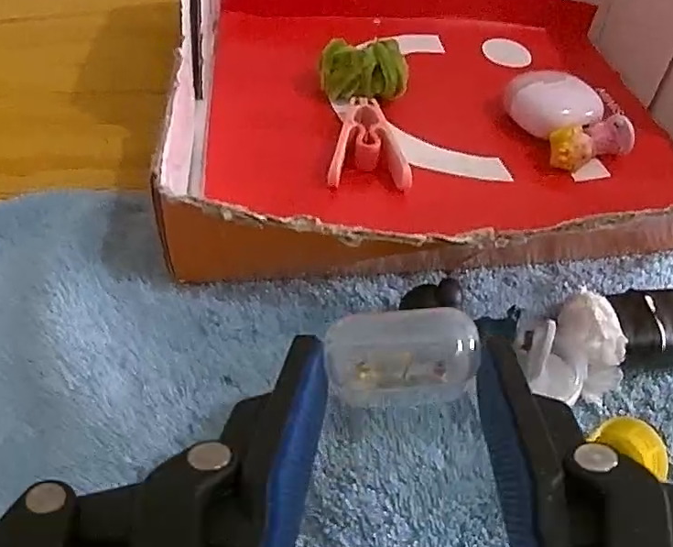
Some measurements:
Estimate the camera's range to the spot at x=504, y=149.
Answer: The depth is 10.2 in.
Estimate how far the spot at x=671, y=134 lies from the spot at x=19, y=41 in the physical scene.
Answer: Estimated: 16.3 in.
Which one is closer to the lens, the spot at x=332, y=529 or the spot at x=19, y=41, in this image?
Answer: The spot at x=332, y=529, it seems.
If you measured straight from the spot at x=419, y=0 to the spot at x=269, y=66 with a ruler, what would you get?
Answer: About 4.4 in.
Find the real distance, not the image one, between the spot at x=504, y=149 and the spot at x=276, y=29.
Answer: I get 6.0 in.
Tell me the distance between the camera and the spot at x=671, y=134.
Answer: I'd say 11.3 in.
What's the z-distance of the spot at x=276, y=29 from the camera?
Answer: 12.2 in.
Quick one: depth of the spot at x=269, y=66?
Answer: Looks like 11.2 in.
